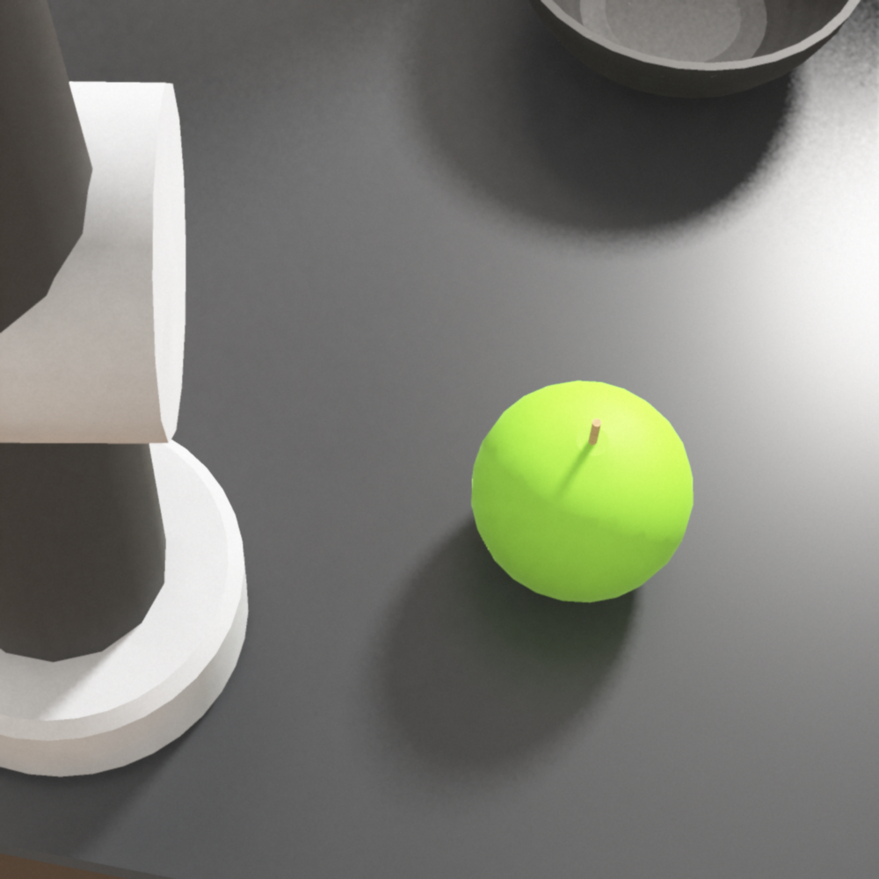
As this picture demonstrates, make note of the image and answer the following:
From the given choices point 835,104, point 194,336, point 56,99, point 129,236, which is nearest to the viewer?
point 56,99

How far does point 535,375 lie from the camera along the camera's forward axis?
0.61 meters

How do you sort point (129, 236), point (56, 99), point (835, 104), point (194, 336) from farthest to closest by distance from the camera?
1. point (835, 104)
2. point (194, 336)
3. point (129, 236)
4. point (56, 99)

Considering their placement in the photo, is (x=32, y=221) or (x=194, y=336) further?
(x=194, y=336)

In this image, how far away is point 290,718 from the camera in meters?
0.55

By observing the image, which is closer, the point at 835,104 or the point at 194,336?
the point at 194,336

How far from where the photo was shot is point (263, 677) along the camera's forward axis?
560 mm

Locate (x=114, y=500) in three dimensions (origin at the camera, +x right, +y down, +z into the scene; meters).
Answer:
(-0.077, 0.014, 0.467)

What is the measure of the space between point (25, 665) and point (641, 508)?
169 millimetres

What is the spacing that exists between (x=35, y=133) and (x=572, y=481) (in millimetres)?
234

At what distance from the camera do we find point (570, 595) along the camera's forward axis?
0.55 m

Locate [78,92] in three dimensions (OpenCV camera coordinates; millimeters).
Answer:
(-72, -69, 394)

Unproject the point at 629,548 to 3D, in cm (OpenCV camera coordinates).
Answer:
(5.1, 2.9, 53.6)

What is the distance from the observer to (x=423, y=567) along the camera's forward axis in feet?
1.90

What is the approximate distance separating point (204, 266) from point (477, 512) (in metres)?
0.14

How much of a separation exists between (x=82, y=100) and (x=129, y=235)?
3.4 cm

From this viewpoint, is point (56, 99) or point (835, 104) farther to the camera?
point (835, 104)

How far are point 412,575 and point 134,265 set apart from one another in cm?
22.0

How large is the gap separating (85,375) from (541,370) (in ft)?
0.82

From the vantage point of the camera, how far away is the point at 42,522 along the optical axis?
1.495 feet

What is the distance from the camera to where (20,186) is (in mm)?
338

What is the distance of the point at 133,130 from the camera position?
0.38m

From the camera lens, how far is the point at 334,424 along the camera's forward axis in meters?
0.60
